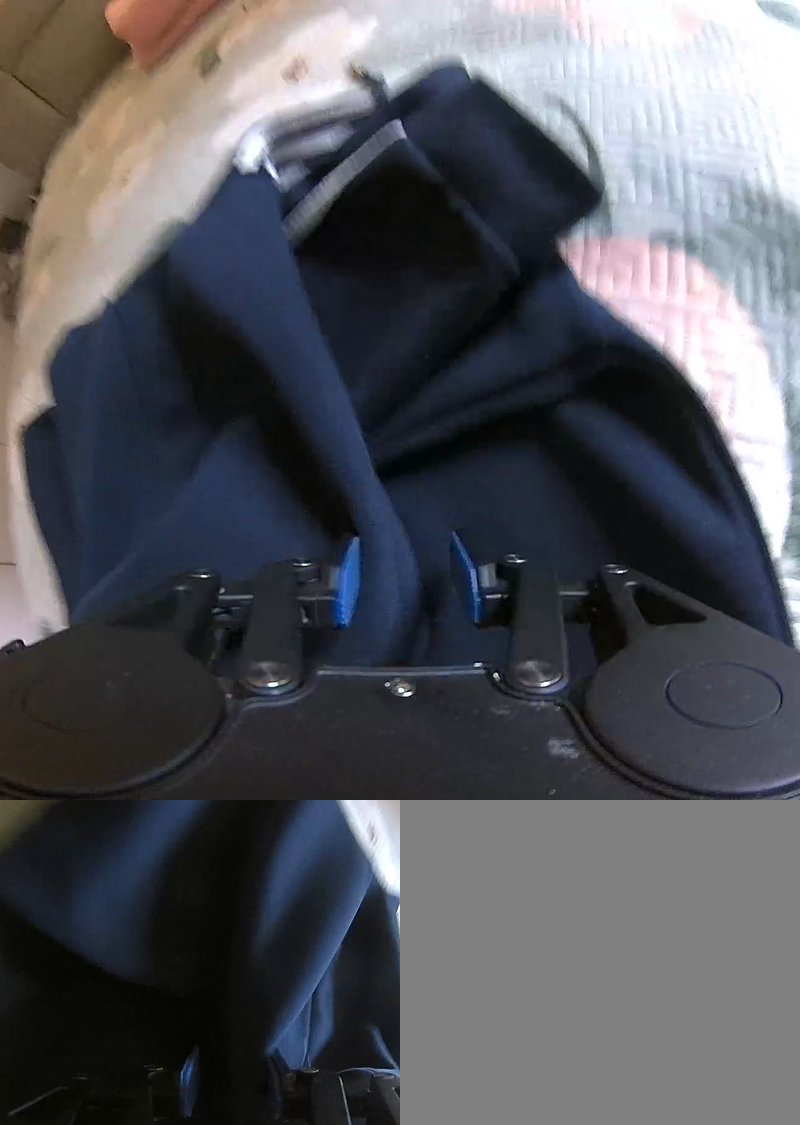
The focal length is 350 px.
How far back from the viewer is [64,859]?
12.9 centimetres

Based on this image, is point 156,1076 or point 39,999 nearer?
point 156,1076

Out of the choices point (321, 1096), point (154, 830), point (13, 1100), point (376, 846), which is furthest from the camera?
point (376, 846)

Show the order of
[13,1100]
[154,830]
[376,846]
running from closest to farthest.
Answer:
[13,1100] → [154,830] → [376,846]

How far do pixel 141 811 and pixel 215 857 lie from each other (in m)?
0.048

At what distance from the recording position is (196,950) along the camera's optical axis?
15.8 cm

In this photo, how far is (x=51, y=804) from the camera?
0.500ft

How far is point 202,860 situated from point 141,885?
40 mm

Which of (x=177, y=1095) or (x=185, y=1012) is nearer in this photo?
(x=177, y=1095)

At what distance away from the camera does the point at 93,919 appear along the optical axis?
134 millimetres

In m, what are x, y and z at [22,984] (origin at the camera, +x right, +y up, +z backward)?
(-0.075, -0.009, -0.132)

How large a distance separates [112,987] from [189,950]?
0.040m

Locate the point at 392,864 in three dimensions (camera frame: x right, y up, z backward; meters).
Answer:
(0.341, 0.177, -0.528)

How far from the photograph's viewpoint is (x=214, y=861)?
174 mm

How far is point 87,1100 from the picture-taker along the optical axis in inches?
3.19

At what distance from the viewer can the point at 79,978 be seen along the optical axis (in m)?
0.145

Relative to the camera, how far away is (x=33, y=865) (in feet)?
0.406

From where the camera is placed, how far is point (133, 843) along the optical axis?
144 mm

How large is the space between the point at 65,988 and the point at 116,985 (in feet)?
0.082

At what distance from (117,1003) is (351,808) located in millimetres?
450

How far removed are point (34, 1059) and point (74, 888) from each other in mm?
73

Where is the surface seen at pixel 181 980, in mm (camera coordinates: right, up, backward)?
(-8, -8, -154)

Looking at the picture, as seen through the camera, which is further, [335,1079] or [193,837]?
[193,837]
